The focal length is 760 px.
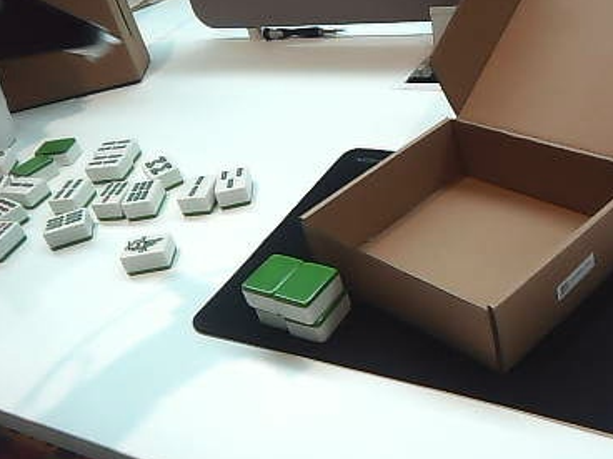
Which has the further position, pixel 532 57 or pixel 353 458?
pixel 532 57

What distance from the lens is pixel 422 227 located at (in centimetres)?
66.2

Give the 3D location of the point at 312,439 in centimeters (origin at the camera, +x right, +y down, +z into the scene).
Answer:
(0.4, 14.1, 50.4)

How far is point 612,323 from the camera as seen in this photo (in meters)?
0.512

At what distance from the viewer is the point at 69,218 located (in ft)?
2.634

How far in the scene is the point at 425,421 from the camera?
0.489m

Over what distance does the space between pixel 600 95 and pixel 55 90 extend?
828 mm

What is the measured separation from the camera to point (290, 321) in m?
0.575

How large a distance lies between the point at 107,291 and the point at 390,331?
0.289m

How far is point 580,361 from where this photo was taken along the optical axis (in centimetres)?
49.3

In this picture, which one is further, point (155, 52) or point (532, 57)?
point (155, 52)

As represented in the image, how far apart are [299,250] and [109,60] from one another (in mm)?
587

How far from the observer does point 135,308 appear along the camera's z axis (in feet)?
2.228

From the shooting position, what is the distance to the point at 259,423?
1.736 feet

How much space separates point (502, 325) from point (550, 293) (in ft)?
0.161

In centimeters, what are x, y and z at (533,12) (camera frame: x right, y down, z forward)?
(20.3, -19.4, 67.4)

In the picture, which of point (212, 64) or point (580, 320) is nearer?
point (580, 320)

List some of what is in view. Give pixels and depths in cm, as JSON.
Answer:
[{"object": "tile faces", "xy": [120, 195], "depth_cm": 81.8}, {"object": "box", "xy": [480, 228], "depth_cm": 63.6}, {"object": "label", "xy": [577, 276], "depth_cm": 51.4}]
